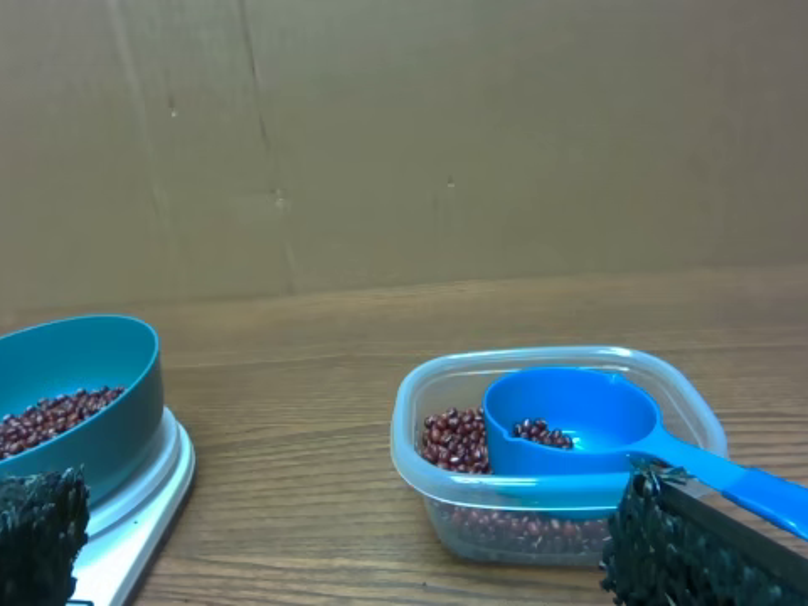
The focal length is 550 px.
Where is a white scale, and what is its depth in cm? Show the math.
Position in the image: (133, 514)
Edge pixels: (106, 498), (164, 532)
Span in the image = sqrt((164 - 106)^2 + (532 - 498)^2) = 67 px
True span: about 3.9 cm
Depth = focal length * true span / span in the image = 550 * 3.9 / 67 = 32.0 cm
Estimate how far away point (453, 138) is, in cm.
56.4
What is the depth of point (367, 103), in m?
0.56
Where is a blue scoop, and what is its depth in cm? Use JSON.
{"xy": [586, 401], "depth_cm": 32.0}
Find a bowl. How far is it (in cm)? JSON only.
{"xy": [85, 352], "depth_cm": 40.1}
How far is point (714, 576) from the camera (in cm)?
7.1
